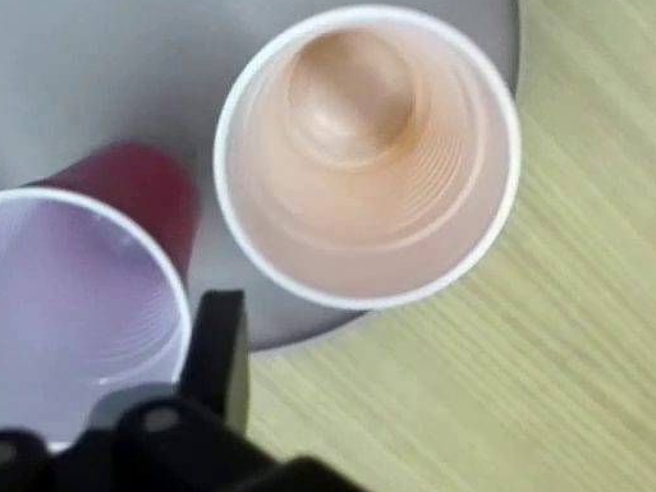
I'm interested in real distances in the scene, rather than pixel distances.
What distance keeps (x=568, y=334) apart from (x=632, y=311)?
30mm

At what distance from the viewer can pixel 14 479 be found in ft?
0.342

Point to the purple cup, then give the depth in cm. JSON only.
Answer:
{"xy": [53, 311], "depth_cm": 34.5}

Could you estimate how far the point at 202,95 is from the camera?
395 millimetres

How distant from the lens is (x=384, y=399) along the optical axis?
0.444 m

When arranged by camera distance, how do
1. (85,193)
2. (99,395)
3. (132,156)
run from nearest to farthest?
(85,193), (99,395), (132,156)

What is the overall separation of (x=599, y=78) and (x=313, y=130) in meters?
0.122

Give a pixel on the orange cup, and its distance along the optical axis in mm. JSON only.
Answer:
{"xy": [365, 150], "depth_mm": 391}

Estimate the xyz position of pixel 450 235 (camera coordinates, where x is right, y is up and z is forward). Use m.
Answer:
(0.039, 0.003, 0.301)

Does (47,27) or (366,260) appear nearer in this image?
(366,260)

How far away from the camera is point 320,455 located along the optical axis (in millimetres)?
454

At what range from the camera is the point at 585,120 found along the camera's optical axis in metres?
0.401

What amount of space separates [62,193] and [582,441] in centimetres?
28.5

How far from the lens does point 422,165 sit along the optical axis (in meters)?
0.351

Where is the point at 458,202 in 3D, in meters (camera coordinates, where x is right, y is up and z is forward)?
(0.043, 0.015, 0.311)

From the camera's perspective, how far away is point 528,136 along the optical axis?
1.324ft

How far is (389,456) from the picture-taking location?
0.454 m

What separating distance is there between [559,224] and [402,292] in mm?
150

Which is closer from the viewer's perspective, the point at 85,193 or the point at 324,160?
the point at 85,193
